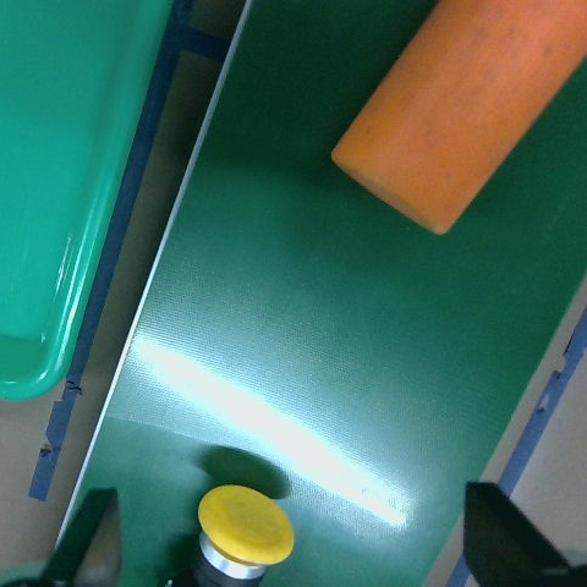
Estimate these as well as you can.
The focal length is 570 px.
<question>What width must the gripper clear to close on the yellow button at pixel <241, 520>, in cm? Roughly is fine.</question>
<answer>4 cm</answer>
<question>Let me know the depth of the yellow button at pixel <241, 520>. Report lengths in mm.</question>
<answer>218 mm</answer>
